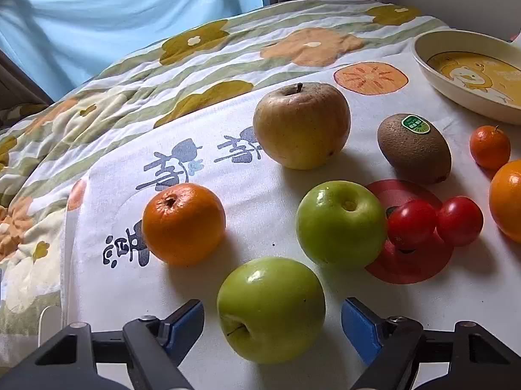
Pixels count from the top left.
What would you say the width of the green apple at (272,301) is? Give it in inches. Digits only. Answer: 2.0
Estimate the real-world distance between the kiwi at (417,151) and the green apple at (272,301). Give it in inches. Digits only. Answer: 5.7
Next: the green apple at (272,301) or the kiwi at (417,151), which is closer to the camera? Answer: green apple
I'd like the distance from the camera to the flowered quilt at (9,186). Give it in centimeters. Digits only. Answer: 70.1
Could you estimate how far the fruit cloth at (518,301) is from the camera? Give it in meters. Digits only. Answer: 0.152
